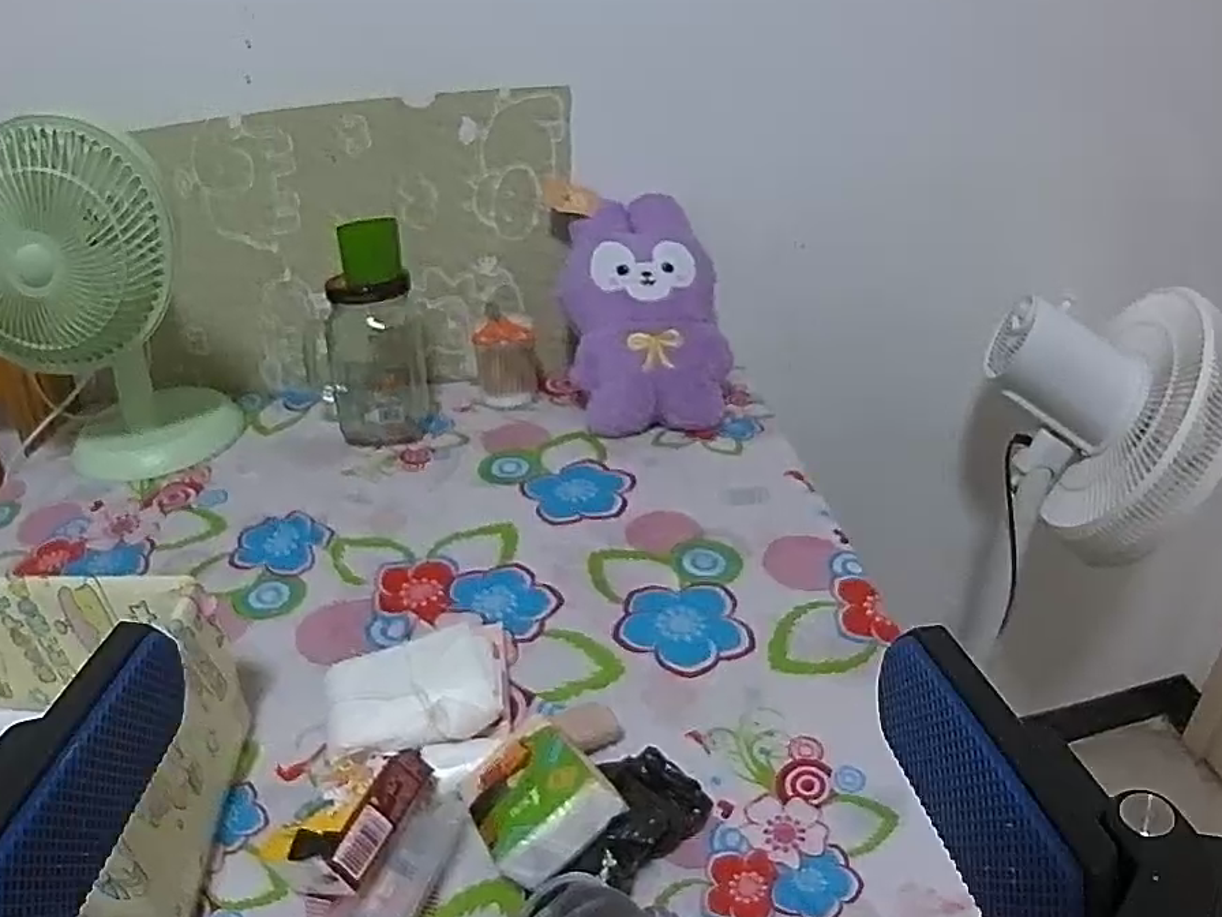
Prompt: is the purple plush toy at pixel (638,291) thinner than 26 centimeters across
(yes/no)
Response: yes

